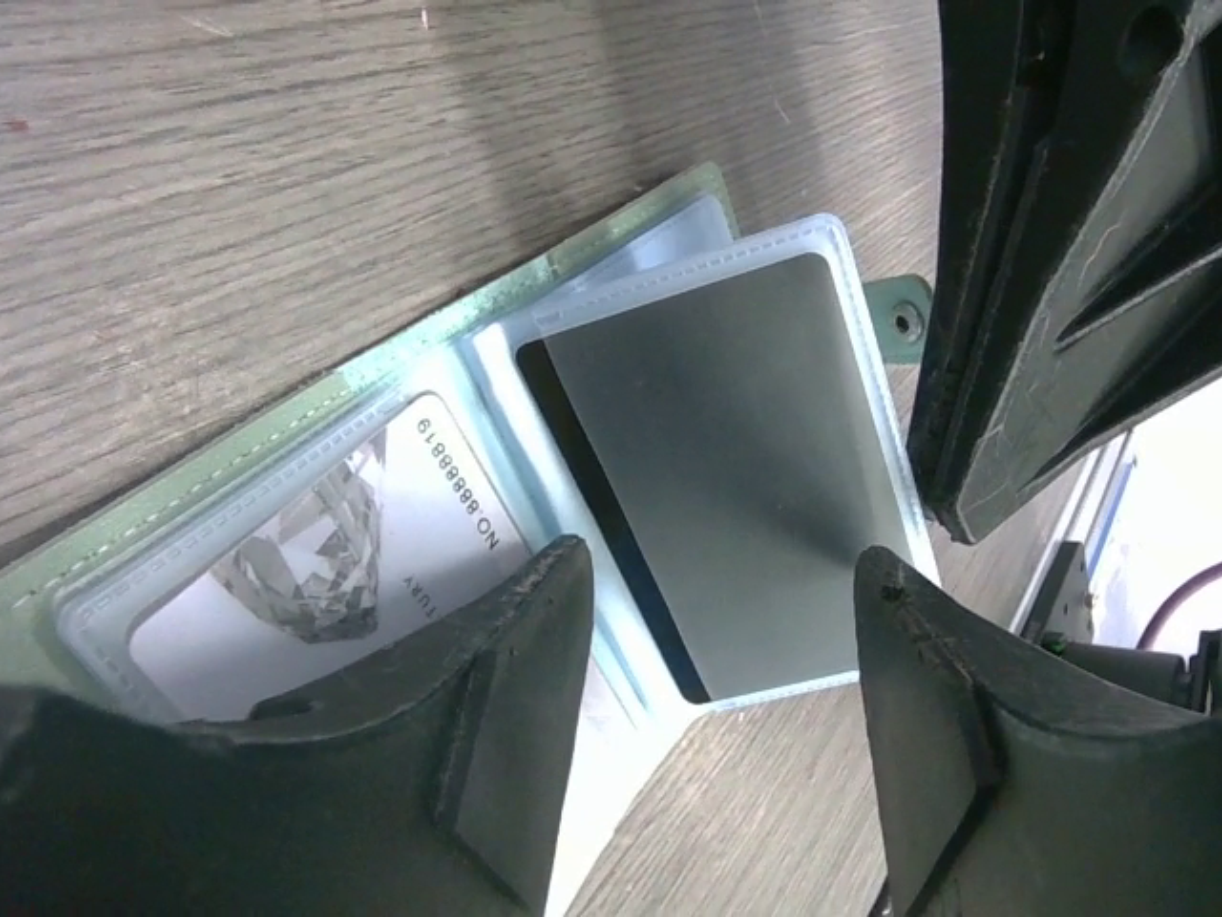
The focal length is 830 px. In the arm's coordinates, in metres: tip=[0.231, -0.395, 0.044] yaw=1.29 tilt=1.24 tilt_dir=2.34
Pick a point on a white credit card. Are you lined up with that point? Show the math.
White credit card: at (392, 543)
Where the gripper would land, going straight down: (686, 561)
Error right in the picture ≈ -0.050 m
Error up in the picture ≈ 0.003 m
Picture right, in the arm's axes = (cos(yaw), sin(yaw)) = (cos(1.29), sin(1.29)) = (0.277, 0.961)
Picture up, in the arm's axes = (-sin(yaw), cos(yaw)) = (-0.961, 0.277)
Move = error right · picture right + error up · picture up = -0.050 · (0.277, 0.961) + 0.003 · (-0.961, 0.277) = (-0.017, -0.047) m
Goal = tip + move = (0.231, -0.395) + (-0.017, -0.047) = (0.214, -0.442) m
Length of the move = √((-0.017)² + (-0.047)²) = 0.050 m
Lined up (within 0.02 m)? 0.050 ≥ 0.02, so no
